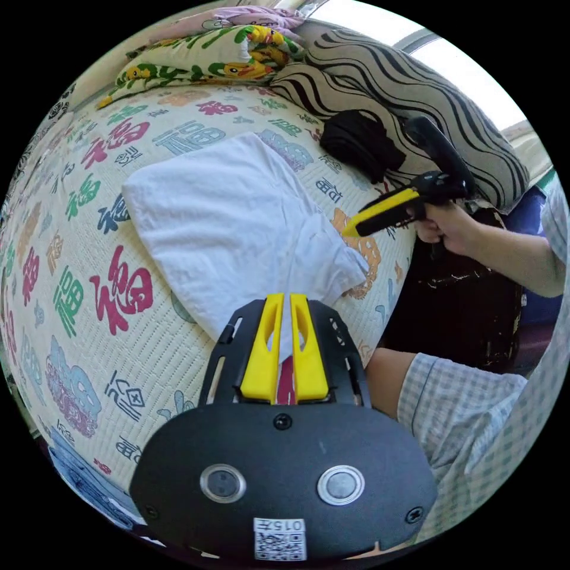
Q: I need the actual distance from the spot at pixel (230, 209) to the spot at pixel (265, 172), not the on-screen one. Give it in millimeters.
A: Approx. 120 millimetres
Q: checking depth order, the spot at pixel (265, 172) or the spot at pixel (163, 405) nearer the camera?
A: The spot at pixel (163, 405)
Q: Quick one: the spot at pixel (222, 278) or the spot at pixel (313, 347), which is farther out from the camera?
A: The spot at pixel (222, 278)
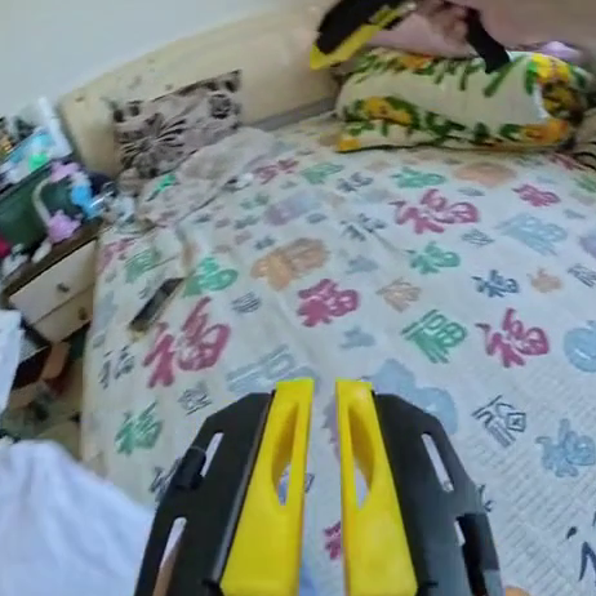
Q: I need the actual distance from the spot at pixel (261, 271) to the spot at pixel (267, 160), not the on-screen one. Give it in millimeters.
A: Approx. 830 millimetres
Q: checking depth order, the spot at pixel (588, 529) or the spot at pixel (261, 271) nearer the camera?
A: The spot at pixel (588, 529)
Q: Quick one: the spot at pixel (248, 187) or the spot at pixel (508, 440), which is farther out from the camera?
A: The spot at pixel (248, 187)
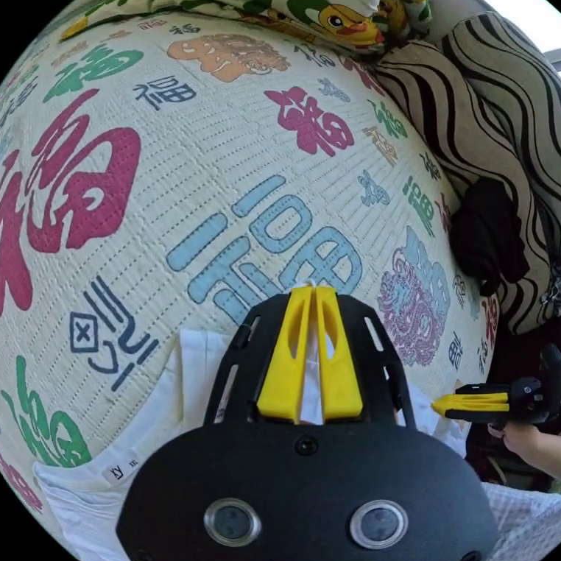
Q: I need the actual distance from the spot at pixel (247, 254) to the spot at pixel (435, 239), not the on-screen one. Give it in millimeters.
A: Approx. 343 millimetres
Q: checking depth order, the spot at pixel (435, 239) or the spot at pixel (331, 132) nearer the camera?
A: The spot at pixel (331, 132)
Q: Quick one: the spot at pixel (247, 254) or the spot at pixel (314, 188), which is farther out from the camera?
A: The spot at pixel (314, 188)
